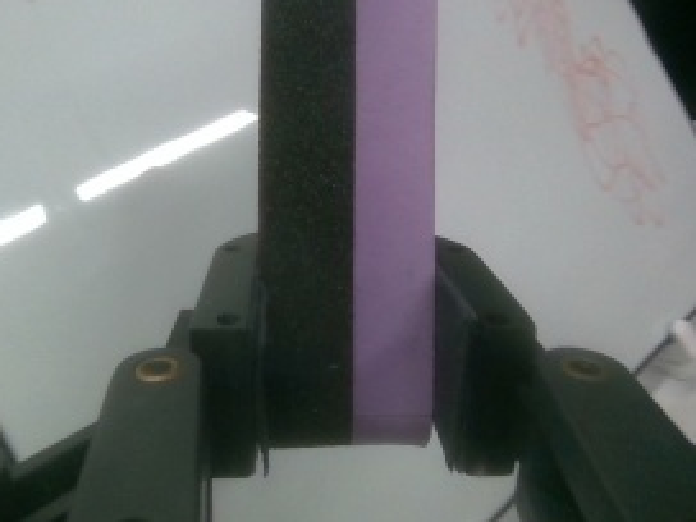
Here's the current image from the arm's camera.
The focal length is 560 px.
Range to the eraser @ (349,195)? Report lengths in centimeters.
I'd say 8.0 centimeters.
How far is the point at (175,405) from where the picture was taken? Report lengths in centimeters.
6.1 centimeters or so.
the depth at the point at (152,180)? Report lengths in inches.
Approximately 7.6 inches.
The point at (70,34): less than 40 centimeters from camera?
yes
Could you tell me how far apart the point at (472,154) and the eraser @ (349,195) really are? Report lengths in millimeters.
My estimate is 199 millimeters.
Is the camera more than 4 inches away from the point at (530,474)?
no
